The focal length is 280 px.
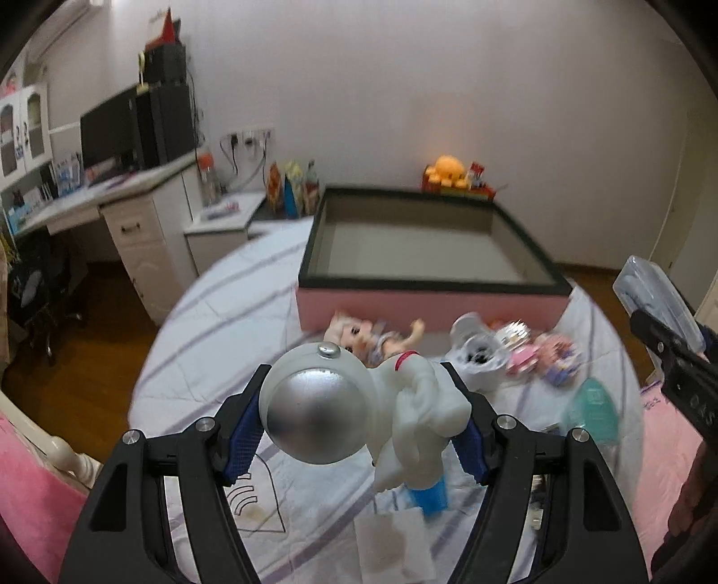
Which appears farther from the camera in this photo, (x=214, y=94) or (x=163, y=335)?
(x=214, y=94)

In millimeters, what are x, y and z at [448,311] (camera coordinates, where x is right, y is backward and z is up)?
(87, -239, -14)

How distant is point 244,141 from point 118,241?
2.459 ft

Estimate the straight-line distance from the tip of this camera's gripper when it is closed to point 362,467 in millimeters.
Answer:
83

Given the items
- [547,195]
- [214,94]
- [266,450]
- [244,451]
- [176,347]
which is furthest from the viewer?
[547,195]

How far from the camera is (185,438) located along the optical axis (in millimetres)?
61

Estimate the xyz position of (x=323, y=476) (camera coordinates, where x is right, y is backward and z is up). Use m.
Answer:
(-0.018, -0.151, -0.117)

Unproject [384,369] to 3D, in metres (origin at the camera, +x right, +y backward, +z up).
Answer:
(0.012, -0.095, -0.026)

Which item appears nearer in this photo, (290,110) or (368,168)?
(290,110)

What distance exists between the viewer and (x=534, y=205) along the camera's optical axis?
1374 mm

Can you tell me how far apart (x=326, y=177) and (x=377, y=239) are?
41.40 inches

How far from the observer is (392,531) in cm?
11.0

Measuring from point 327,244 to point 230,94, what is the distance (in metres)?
1.203

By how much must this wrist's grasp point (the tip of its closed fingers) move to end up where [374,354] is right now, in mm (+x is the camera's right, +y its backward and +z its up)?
(16, -71, -9)

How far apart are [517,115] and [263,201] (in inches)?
55.82

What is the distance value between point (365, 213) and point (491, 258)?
0.201 m

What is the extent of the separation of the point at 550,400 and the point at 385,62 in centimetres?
135.9

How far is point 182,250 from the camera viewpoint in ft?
3.352

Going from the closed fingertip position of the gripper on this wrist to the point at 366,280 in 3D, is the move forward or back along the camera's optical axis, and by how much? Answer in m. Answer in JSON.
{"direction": "forward", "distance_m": 0.094}

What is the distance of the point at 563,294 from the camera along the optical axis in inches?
8.92

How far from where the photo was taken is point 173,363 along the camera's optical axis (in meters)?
0.210

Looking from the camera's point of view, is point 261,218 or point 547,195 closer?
point 261,218

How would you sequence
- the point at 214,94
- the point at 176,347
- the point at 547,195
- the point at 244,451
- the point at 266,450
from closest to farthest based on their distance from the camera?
the point at 244,451
the point at 266,450
the point at 176,347
the point at 214,94
the point at 547,195

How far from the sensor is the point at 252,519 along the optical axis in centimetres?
12.2

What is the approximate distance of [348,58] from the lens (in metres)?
0.900

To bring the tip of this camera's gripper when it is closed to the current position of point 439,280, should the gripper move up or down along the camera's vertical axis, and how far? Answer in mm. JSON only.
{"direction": "up", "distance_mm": 47}

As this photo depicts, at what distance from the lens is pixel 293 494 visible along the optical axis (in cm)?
14.0
